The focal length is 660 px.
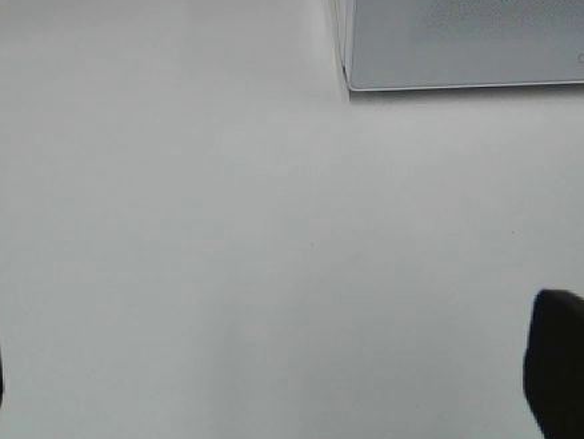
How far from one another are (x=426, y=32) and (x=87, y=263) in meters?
0.280

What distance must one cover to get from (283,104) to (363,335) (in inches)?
8.19

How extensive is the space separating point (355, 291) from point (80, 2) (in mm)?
411

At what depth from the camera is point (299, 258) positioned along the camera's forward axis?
43.3 cm

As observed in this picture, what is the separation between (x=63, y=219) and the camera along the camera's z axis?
461 mm

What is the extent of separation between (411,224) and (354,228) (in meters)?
0.038

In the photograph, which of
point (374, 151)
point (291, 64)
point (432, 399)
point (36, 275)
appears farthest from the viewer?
point (291, 64)

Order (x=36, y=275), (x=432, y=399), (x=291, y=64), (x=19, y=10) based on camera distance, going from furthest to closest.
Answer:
(x=19, y=10) > (x=291, y=64) > (x=36, y=275) > (x=432, y=399)

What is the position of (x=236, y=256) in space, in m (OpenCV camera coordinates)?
(-0.037, 0.025, 0.436)

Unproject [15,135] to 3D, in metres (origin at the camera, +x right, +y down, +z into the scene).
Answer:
(-0.220, -0.067, 0.515)

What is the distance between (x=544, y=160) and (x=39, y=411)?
14.42 inches

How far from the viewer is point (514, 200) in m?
0.452

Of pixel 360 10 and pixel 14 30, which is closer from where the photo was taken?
pixel 360 10

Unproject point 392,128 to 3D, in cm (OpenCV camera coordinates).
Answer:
(7.6, -6.9, 49.9)

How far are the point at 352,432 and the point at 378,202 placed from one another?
159mm

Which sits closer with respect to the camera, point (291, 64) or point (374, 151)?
point (374, 151)

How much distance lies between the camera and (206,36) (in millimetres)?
581

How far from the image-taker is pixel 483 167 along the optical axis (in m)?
0.471

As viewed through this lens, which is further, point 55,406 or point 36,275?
point 36,275

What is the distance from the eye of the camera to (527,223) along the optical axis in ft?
1.445

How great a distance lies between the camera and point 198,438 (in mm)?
366

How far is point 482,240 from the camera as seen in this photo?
17.14 inches

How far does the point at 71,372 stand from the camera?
0.391 meters
